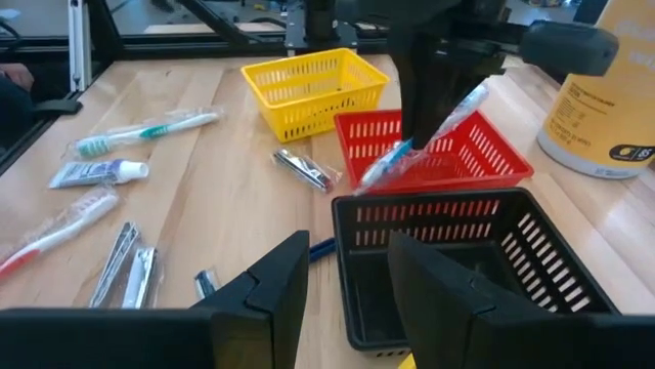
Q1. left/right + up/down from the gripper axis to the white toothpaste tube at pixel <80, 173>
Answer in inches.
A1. left 10.3; down 2.0

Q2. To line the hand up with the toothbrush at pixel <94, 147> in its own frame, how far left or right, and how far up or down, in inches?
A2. left 10.6; down 1.3

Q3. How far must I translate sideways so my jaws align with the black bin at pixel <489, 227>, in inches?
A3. right 4.8

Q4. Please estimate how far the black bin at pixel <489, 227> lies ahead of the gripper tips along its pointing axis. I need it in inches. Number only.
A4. 5.6

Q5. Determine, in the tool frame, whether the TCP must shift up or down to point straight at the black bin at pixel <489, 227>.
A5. down

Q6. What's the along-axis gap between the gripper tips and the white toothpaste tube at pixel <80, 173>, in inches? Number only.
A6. 8.9

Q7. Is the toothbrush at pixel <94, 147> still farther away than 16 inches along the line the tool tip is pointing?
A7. no

